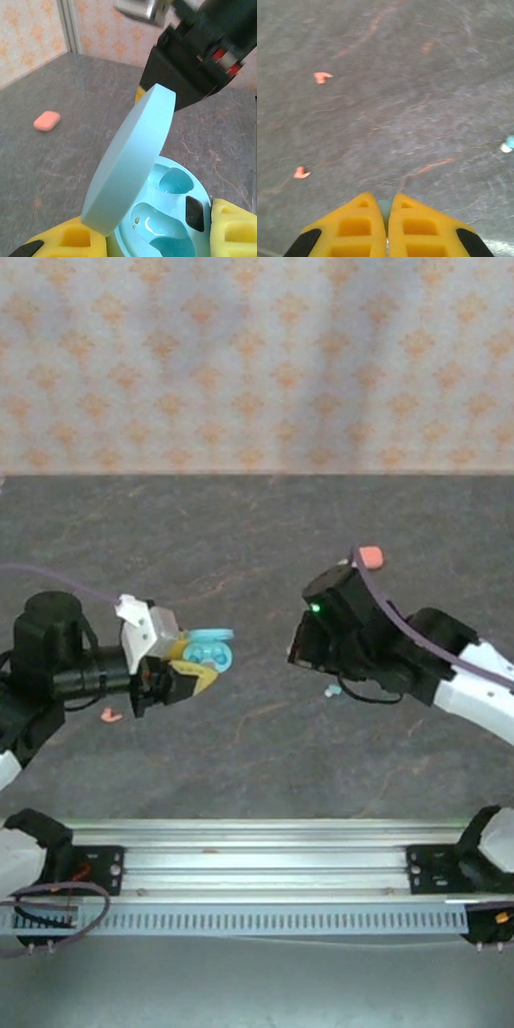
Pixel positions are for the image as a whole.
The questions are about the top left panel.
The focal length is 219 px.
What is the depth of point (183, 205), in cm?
8.4
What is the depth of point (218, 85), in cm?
16.2
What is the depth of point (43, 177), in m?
0.413
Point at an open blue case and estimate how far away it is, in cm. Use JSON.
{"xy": [165, 221], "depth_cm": 7.7}
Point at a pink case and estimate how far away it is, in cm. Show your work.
Location: (47, 120)
Edges: (38, 130), (56, 111)
Span in pixels = sqrt((56 - 38)**2 + (130 - 111)**2) = 26 px
True span ~ 6.1 cm
Distance from the camera = focal length * true span / span in pixels = 219 * 6.1 / 26 = 51.4 cm
